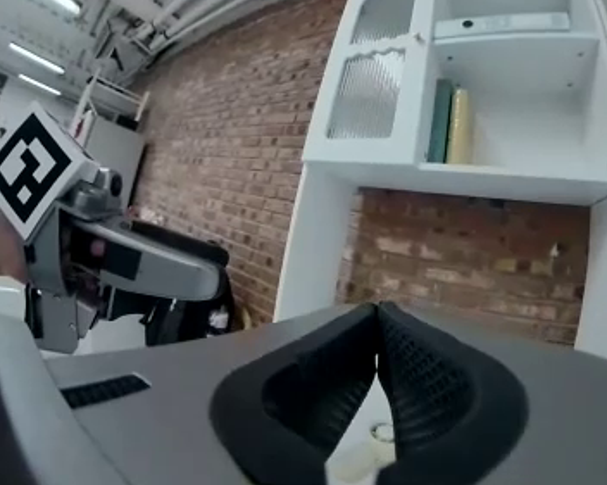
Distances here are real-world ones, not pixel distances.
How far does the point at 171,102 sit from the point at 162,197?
1020mm

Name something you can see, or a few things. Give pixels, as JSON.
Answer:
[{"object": "fan", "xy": [369, 449]}]

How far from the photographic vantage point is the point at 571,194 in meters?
0.362

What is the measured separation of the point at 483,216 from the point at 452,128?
31.4 cm

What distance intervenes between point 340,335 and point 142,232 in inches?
8.96

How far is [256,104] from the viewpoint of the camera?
4.627 feet

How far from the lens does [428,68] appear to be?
1.515 feet

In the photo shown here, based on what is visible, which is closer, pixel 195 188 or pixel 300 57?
pixel 300 57

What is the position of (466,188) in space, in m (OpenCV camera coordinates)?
(0.400, -0.118, 0.554)

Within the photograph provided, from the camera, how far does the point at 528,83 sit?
0.443 m

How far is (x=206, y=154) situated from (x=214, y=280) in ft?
5.624

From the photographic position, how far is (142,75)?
136.72 inches

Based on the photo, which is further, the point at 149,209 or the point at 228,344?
the point at 149,209

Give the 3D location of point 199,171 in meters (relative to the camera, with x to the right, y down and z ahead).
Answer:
(-0.703, -0.434, 1.708)

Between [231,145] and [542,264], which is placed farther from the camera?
[231,145]

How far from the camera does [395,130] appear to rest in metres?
0.497

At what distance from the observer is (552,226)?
1.733 feet

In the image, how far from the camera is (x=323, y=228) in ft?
2.576
